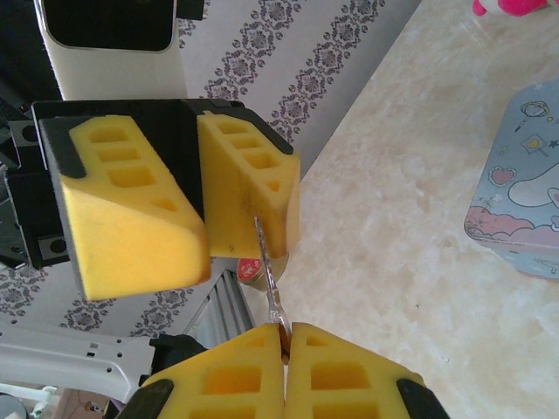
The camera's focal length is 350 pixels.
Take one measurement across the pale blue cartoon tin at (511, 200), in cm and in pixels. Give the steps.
Actual size ≈ 12.6 cm
Edge pixels: (511, 99), (511, 264)
Apparent size = 264 − 99 = 165 px
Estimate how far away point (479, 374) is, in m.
0.261
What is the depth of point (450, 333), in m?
0.293
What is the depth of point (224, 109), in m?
0.139
